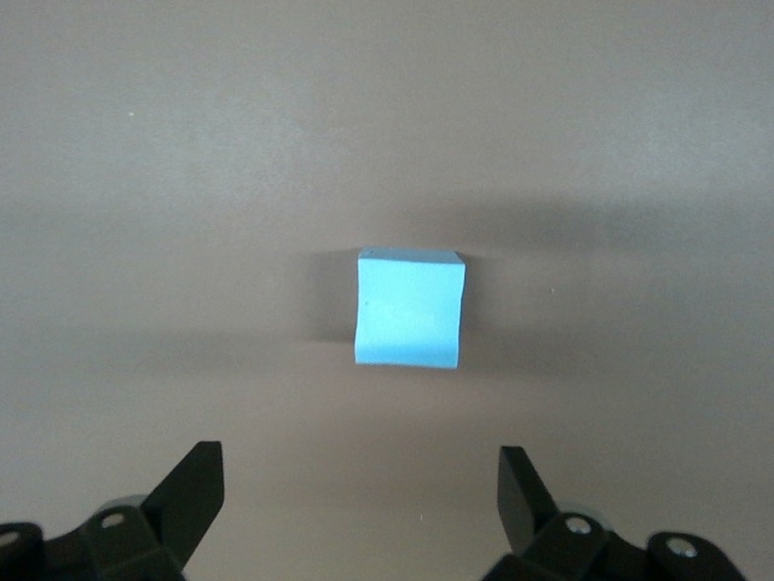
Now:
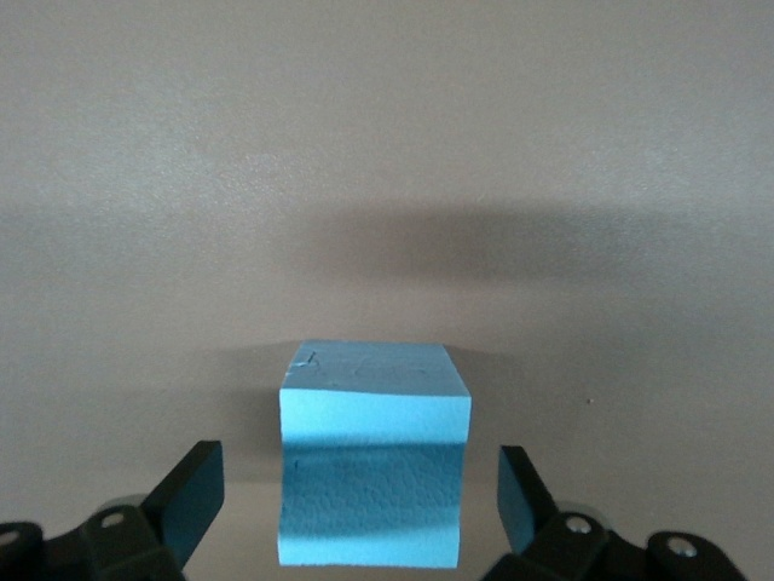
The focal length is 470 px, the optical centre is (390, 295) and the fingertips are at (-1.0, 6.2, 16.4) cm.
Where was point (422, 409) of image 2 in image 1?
[437, 272]
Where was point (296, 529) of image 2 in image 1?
[365, 339]
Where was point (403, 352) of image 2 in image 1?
[428, 252]
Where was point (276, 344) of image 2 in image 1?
[347, 250]
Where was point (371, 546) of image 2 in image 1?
[407, 351]
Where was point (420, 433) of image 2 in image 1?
[435, 286]
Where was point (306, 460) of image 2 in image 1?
[371, 301]
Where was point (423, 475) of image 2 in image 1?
[436, 309]
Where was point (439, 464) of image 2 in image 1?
[446, 304]
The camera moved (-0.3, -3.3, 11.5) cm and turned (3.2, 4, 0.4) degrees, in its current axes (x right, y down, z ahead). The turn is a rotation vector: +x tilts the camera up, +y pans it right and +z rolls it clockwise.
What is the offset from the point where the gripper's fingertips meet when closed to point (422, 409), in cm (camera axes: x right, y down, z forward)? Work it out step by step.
Match in image 1: (437, 272)
Lens distortion: small
Corrected for the turn = (437, 272) rotated by (-3.2, -4, -0.4) degrees = (404, 298)
Disparity in y = 298 − 409 = -111 px
Pixels from centre = 298 − 295 = 3 px
Depth = (focal length × move down − pixels from centre × move ahead) ÷ disparity = (470 × (-3.3) − 3 × 11.5) ÷ (-111) = (-1551 − 34.5) ÷ (-111) = -1585.5 ÷ (-111) = 14.3 cm
Right of the camera = (x − centre x) × depth ÷ focal length = (422 − 390) × 14.3 ÷ 470 = 1.0 cm
Down from the camera = (y − centre y) × depth ÷ focal length = (409 − 295) × 14.3 ÷ 470 = 3.5 cm
From the fingertips = (right, down, depth) − fingertips = (1.0, 3.5, 14.3) − (-1.0, 6.2, 16.4) = (2.0, -2.7, -2.1) cm
Is that point where the fingertips would close? no
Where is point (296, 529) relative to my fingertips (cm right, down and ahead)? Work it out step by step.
Match in image 1: (365, 339)
Lens distortion: small
Corrected for the turn = (365, 339) rotated by (-3.2, -4, -0.4) degrees = (332, 366)
Disparity in y = 366 − 529 = -163 px
Pixels from centre = 366 − 295 = 71 px
Depth = (focal length × move down − pixels from centre × move ahead) ÷ disparity = (470 × (-3.3) − 71 × 11.5) ÷ (-163) = (-1551 − 816.5) ÷ (-163) = -2367.5 ÷ (-163) = 14.5 cm
Right of the camera = (x − centre x) × depth ÷ focal length = (296 − 390) × 14.5 ÷ 470 = -2.9 cm
Down from the camera = (y − centre y) × depth ÷ focal length = (529 − 295) × 14.5 ÷ 470 = 7.2 cm
From the fingertips = (right, down, depth) − fingertips = (-2.9, 7.2, 14.5) − (-1.0, 6.2, 16.4) = (-1.9, 1.0, -1.9) cm
Is that point where the fingertips would close? yes
